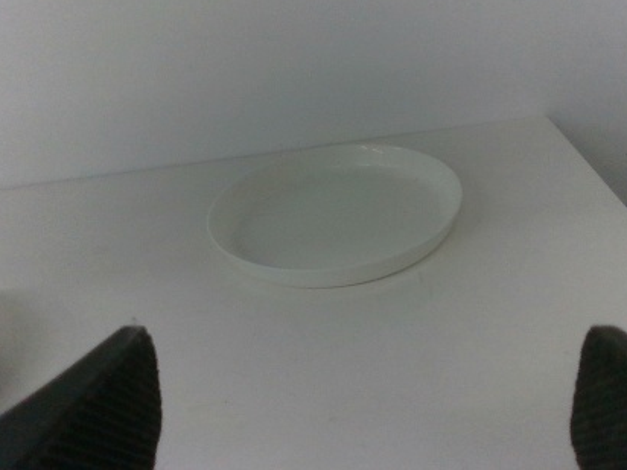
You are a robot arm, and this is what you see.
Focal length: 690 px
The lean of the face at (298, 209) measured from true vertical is 89°.
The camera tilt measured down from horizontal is 32°.
